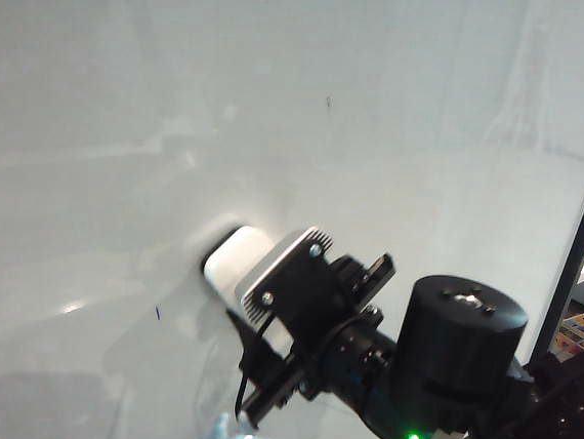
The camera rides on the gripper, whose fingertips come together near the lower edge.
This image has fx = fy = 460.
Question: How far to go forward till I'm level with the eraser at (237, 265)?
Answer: 26.2 cm

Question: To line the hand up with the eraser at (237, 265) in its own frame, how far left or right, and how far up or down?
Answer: 2.6 cm left and 11.8 cm down

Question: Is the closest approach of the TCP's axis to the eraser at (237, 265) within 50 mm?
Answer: no

